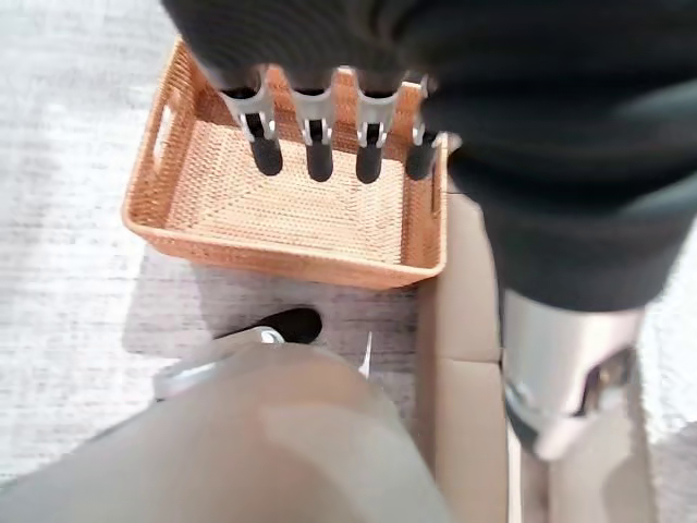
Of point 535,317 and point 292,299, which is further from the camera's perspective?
point 292,299

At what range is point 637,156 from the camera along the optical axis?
5.2 cm

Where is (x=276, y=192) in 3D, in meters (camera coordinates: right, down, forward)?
(-0.138, -0.151, 0.583)

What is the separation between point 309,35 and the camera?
2.64 inches

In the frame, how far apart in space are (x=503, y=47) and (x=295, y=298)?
62.4cm

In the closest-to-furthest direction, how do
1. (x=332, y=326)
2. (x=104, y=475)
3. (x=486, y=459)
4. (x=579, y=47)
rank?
(x=579, y=47)
(x=104, y=475)
(x=486, y=459)
(x=332, y=326)

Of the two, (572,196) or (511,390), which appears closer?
(572,196)

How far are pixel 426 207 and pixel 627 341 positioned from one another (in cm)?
52.4

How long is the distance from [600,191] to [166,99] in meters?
0.579

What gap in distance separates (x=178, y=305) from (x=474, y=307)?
512 millimetres

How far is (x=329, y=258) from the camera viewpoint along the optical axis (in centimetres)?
42.3

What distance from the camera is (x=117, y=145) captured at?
26.15 inches

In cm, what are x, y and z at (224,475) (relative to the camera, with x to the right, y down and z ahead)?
(-4.6, 6.9, 11.9)

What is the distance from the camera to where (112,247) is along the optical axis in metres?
0.625

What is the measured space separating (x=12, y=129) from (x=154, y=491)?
0.874 metres

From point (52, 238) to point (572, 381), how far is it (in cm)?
80.8

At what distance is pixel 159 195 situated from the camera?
51.1 centimetres

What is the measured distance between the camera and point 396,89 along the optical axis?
148 mm

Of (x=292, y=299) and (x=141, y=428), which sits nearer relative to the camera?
(x=141, y=428)

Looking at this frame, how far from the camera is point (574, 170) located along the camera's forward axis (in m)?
0.058

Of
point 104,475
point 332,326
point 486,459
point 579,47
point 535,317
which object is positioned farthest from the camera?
point 332,326

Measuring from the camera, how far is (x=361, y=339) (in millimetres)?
656

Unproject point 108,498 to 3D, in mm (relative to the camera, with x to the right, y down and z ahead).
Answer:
(-80, 70, 108)
